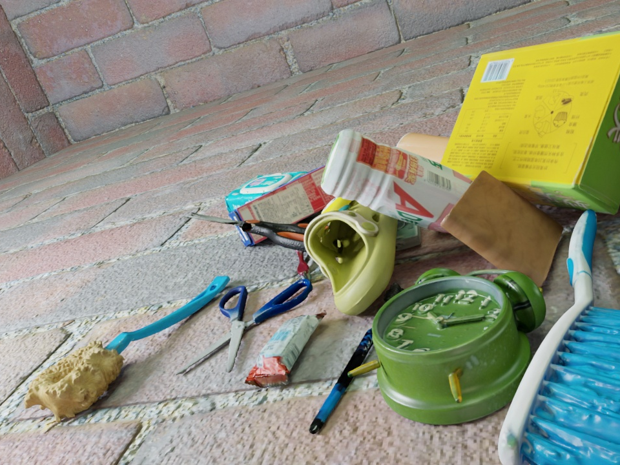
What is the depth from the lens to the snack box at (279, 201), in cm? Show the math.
Edge pixels: (237, 231), (332, 198)
Physical span across the view ≈ 14.3 cm
Span in pixels = √((332 − 237)² + (231 − 198)²) = 101 px
Focal length ≈ 590 px
Distance from the camera = focal length × physical span / span in pixels = 590 × 14.3 / 101 = 83.5 cm
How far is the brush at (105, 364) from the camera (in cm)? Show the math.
Edge pixels: (27, 408), (229, 278)
Physical span across the view ≈ 26.1 cm
Span in pixels = √((229 − 27)² + (408 − 278)²) = 240 px
Distance from the camera = focal length × physical span / span in pixels = 590 × 26.1 / 240 = 64.2 cm
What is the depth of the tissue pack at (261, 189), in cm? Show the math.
Edge pixels: (228, 211), (305, 171)
Physical span across the view ≈ 13.8 cm
Span in pixels = √((305 − 228)² + (211 − 171)²) = 87 px
Distance from the camera = focal length × physical span / span in pixels = 590 × 13.8 / 87 = 93.6 cm
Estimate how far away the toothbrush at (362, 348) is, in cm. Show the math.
Edge pixels: (399, 283), (314, 433)
Physical span across the view ≈ 14.7 cm
Span in pixels = √((399 − 314)² + (433 − 283)²) = 172 px
Distance from the camera = focal length × physical span / span in pixels = 590 × 14.7 / 172 = 50.4 cm
